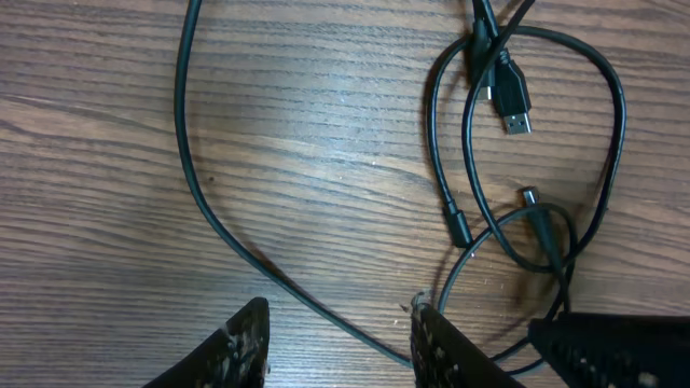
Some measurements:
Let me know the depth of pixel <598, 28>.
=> I'd estimate 0.210 m.
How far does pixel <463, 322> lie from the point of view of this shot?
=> 0.216 m.
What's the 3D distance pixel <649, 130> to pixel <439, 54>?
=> Looks like 0.159 m.
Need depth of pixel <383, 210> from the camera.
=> 0.194 m from the camera.
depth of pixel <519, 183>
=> About 0.212 m.
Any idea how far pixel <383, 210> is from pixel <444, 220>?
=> Roughly 0.038 m in a straight line.
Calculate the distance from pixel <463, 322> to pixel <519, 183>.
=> Roughly 0.092 m.
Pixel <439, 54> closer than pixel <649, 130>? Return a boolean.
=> True
